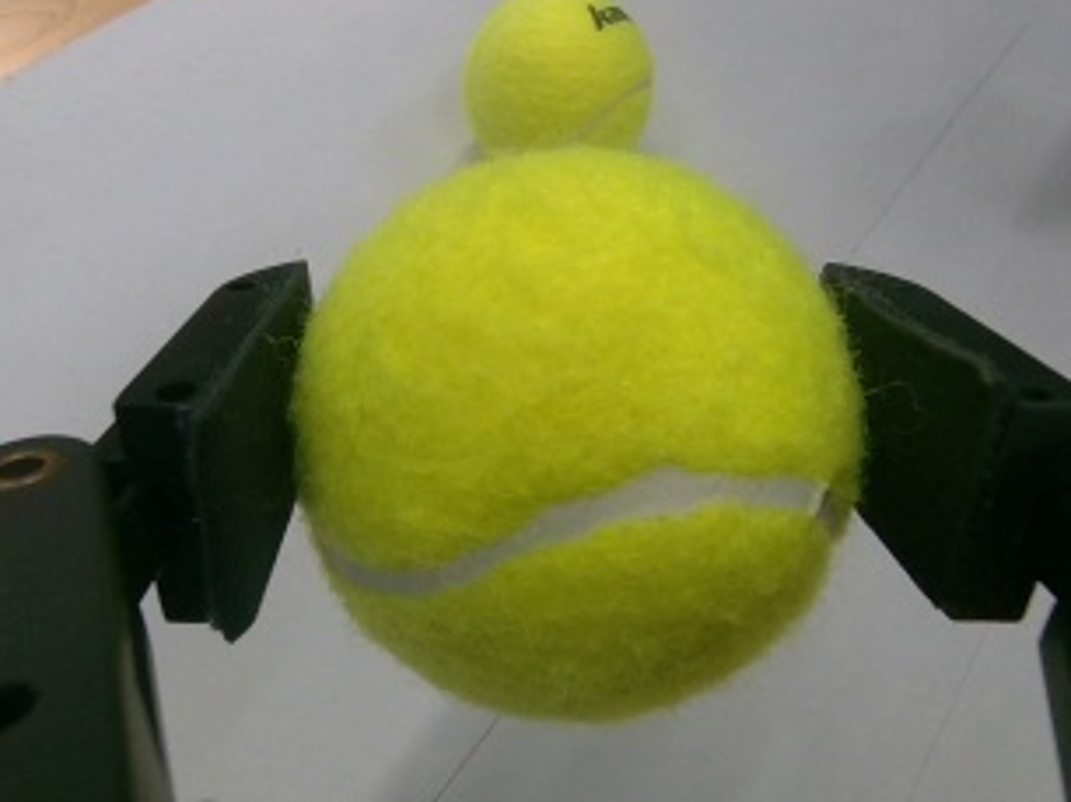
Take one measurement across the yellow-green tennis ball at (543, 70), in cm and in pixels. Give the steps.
Real size ~ 6.0 cm
Edges: (467, 70), (649, 70)
Apparent size = 649 - 467 = 182 px
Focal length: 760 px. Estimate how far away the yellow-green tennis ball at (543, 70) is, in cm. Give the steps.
Distance from the camera = focal length * real size / apparent size = 760 * 6.0 / 182 = 25.1 cm
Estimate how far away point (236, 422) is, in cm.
8.2
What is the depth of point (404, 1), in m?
0.34
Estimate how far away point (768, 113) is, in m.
0.32
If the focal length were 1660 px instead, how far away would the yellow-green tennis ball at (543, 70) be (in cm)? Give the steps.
Distance from the camera = focal length * real size / apparent size = 1660 * 6.0 / 182 = 54.7 cm
